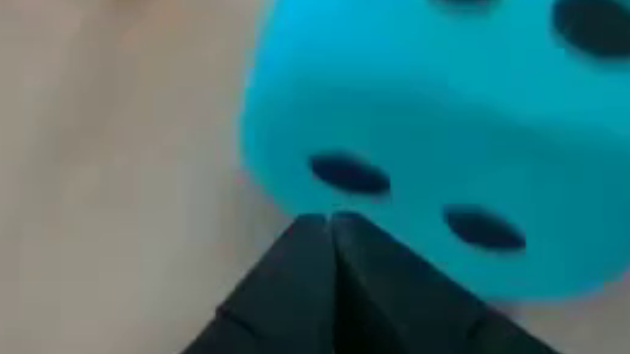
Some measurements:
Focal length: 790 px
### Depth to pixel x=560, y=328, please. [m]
0.20 metres

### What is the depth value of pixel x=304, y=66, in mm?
132 millimetres

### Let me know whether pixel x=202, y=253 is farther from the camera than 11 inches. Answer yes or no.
no

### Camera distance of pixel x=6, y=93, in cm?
20 centimetres

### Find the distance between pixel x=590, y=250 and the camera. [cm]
15 centimetres

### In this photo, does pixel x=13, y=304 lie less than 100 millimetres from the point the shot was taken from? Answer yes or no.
no

